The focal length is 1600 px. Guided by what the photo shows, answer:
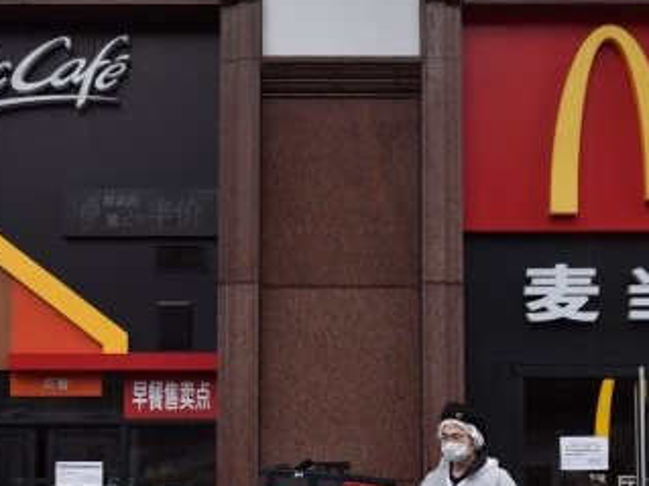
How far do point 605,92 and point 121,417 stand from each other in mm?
4562

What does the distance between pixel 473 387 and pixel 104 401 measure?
2.87 m

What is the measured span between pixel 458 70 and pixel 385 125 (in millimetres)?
701

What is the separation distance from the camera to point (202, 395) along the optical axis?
40.7 ft

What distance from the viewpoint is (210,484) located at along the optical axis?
40.2 ft

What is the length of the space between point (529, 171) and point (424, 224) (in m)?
1.00

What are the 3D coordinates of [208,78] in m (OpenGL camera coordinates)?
(-0.93, 1.31, -12.91)

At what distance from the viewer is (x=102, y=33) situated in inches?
510

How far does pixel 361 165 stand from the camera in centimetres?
1259

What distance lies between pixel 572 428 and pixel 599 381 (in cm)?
42

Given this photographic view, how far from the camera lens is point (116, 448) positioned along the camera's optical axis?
40.5 feet

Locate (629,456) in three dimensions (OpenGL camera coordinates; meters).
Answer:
(2.33, -1.63, -12.25)

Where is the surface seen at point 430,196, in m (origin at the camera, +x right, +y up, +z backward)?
(0.80, 0.35, -12.27)

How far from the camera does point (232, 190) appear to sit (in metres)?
12.3

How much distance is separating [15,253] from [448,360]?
3.50m

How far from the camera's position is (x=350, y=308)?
12397 mm

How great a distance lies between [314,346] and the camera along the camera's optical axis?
1233 cm

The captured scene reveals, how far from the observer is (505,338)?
12.5 meters
